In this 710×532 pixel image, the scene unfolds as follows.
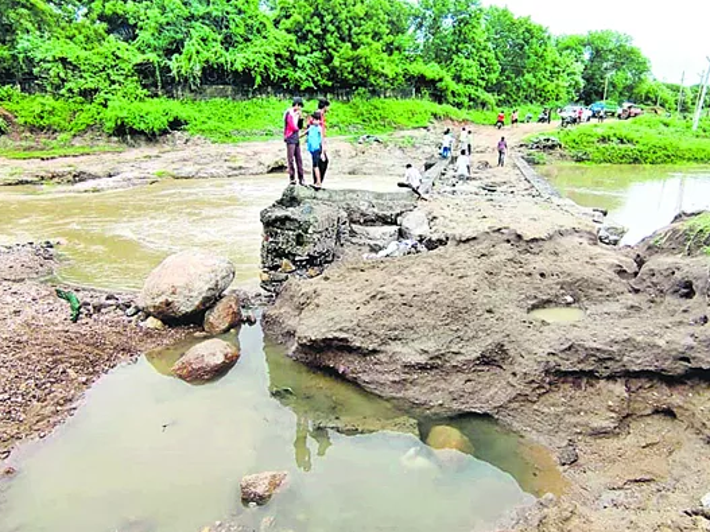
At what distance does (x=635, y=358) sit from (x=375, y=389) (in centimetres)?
238

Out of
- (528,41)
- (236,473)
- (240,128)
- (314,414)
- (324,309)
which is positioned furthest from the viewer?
(528,41)

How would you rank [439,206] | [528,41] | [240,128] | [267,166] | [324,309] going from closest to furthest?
[324,309], [439,206], [267,166], [240,128], [528,41]

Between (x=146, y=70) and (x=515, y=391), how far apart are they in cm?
3208

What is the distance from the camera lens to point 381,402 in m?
5.14

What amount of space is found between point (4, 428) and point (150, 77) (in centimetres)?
3052

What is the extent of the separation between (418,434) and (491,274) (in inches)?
88.3

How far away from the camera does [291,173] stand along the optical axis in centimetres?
928

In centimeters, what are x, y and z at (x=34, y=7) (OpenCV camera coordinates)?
(-1750, -1412, 2907)

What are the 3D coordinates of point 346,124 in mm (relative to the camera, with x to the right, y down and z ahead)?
(-494, -8858, 33054)

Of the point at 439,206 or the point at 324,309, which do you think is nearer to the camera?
the point at 324,309

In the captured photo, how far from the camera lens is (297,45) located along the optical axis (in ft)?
110

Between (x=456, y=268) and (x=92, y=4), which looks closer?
(x=456, y=268)

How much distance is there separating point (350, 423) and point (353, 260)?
2.95 meters

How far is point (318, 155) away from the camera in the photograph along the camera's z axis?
378 inches

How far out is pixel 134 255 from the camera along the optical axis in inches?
423

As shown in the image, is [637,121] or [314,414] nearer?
[314,414]

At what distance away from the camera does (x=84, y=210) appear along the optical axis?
1542cm

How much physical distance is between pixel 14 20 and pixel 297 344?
31.8m

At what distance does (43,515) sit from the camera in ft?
12.9

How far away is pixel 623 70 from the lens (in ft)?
170

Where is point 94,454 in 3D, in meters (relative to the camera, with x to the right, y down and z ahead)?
(-2.24, 1.63, 4.58)

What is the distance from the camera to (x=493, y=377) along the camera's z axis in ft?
16.4
